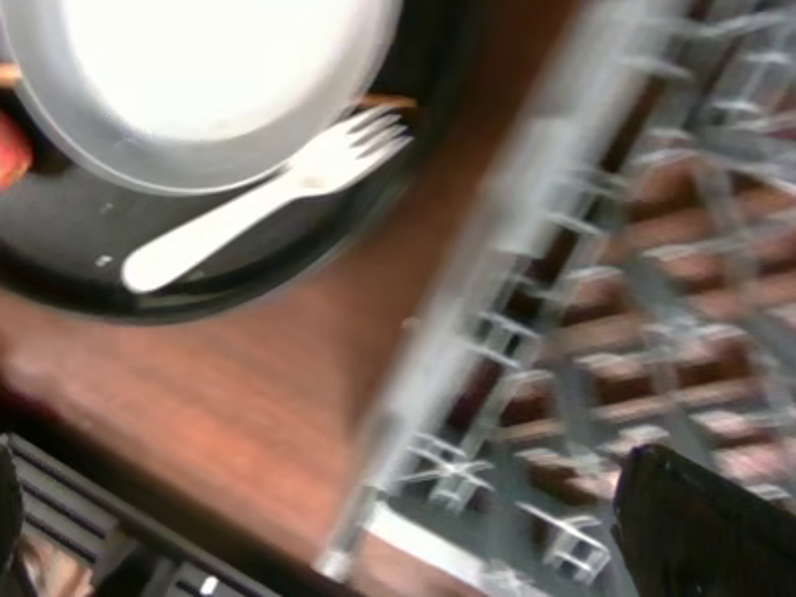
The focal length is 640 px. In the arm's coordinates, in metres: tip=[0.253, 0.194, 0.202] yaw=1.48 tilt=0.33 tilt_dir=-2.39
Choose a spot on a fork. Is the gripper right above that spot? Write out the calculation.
Fork: pixel (358, 143)
Where the gripper would land: (434, 226)
Offset right in the image ≈ -0.033 m
Offset up in the image ≈ 0.036 m
Image right, in the arm's axes = (cos(yaw), sin(yaw)) = (cos(1.48), sin(1.48)) = (0.091, 0.996)
Image up, in the arm's axes = (-sin(yaw), cos(yaw)) = (-0.996, 0.091)
Move = offset right × image right + offset up × image up = -0.033 × (0.091, 0.996) + 0.036 × (-0.996, 0.091) = (-0.039, -0.030) m
Goal = tip + move = (0.253, 0.194) + (-0.039, -0.030) = (0.214, 0.164) m
Length of the move = √((-0.039)² + (-0.030)²) = 0.049 m
Lined up (within 0.02 m)? 0.049 ≥ 0.02, so no
